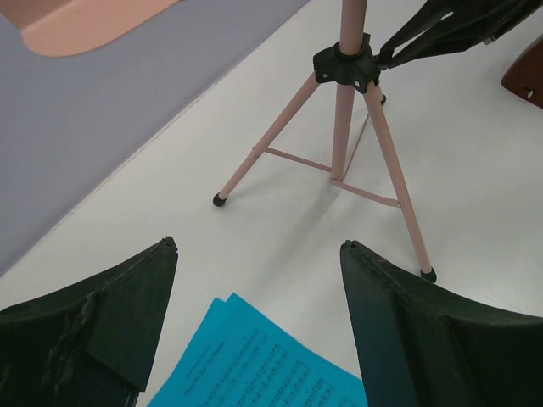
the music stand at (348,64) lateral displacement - Right: 76mm
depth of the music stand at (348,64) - 307mm
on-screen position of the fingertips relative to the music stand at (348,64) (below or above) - Below
